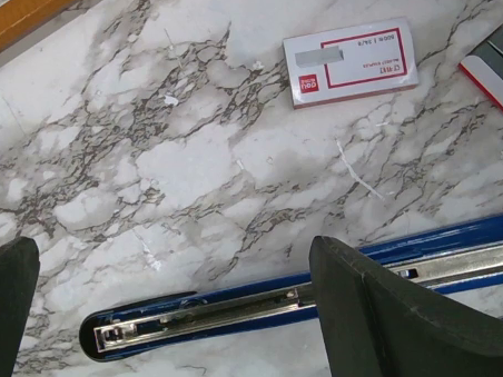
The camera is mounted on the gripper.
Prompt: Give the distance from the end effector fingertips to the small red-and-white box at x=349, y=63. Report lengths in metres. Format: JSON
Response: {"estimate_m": 0.17}

